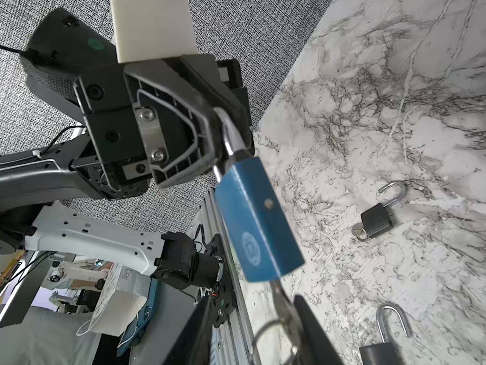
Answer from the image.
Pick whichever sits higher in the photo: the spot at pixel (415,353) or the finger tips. The finger tips.
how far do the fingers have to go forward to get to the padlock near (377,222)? 157 millimetres.
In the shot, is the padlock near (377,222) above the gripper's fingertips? Yes.
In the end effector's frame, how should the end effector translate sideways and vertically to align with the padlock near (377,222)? 147 millimetres to the right, 83 millimetres down.
